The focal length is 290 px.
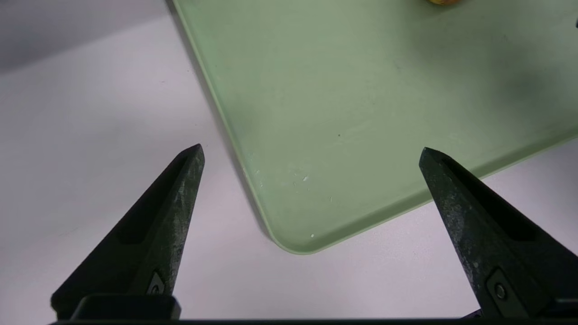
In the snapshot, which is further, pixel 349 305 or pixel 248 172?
pixel 349 305

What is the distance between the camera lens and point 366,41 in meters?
0.25

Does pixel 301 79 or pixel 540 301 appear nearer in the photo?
pixel 540 301

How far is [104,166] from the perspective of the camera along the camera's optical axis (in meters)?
0.23

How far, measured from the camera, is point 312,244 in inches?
10.39

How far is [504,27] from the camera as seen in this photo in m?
0.27

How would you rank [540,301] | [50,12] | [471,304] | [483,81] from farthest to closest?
[471,304], [483,81], [50,12], [540,301]

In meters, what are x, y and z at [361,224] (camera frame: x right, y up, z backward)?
(0.067, -0.055, -0.268)

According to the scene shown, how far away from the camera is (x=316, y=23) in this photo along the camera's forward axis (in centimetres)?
24.3

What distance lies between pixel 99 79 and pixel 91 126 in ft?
0.12

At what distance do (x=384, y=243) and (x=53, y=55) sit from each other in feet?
1.05

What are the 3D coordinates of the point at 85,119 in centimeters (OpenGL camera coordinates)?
(-16.0, 3.5, -22.7)

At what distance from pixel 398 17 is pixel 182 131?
210 millimetres

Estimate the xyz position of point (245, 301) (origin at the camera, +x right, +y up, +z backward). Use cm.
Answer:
(-3.9, -12.4, -26.3)

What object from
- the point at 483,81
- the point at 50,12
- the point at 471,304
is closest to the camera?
the point at 50,12

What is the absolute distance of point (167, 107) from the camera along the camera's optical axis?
23.5 centimetres

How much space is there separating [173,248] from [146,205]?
1.6 centimetres

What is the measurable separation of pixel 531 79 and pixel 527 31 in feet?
0.15

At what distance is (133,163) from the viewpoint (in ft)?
0.77

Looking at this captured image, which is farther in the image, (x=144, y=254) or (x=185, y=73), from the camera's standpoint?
(x=185, y=73)

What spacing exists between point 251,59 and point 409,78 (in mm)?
141

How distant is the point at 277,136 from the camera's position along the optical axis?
0.25 metres

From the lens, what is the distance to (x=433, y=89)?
26.5cm
